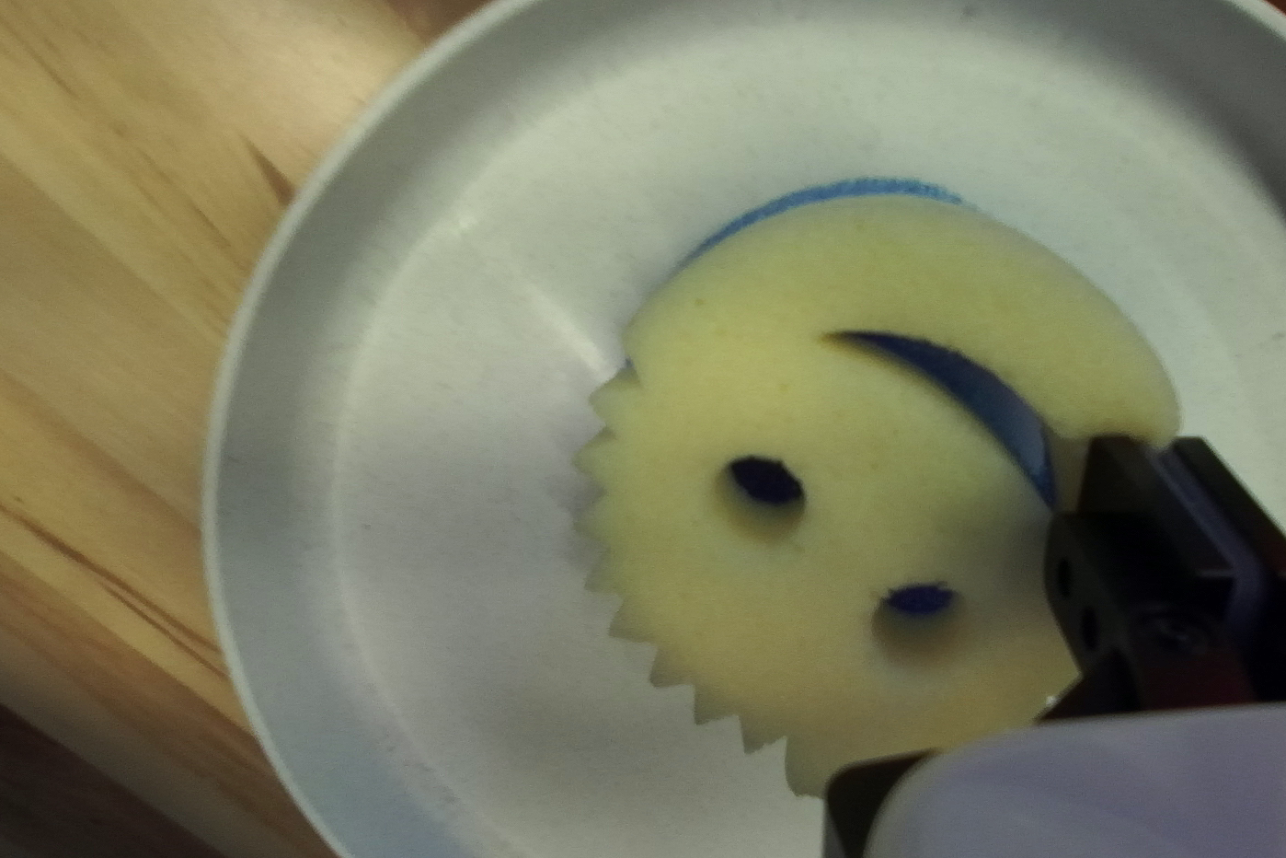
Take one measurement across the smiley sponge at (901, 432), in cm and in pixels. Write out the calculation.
Real size ~ 10.0 cm
Edge pixels: (697, 710), (1040, 245)
Size in the image = sqrt((1040 - 697)**2 + (710 - 245)**2) = 578 px
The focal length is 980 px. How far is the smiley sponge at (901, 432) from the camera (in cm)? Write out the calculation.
Depth = focal length * real size / size in the image = 980 * 10.0 / 578 = 17.0 cm
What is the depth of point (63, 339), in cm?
18.8
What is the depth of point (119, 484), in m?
0.20
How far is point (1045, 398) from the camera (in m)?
0.15
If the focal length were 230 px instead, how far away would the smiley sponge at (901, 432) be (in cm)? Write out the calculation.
Depth = focal length * real size / size in the image = 230 * 10.0 / 578 = 4.0 cm
